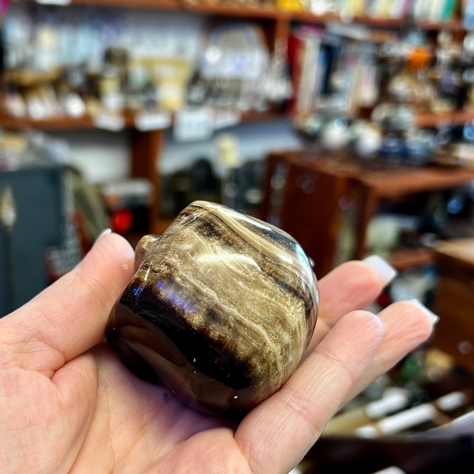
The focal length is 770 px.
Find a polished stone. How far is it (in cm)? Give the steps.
Pixel: (217, 309)
Edge pixels: (152, 381), (284, 232)
Size in pixels = sqrt((284 - 152)^2 + (381 - 232)^2) = 199 px
Actual size: about 5.6 cm
Depth = focal length * actual size / size in pixels = 770 * 5.6 / 199 = 21.7 cm
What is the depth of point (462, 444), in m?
0.251
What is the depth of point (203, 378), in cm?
21.5
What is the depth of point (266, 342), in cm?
21.4
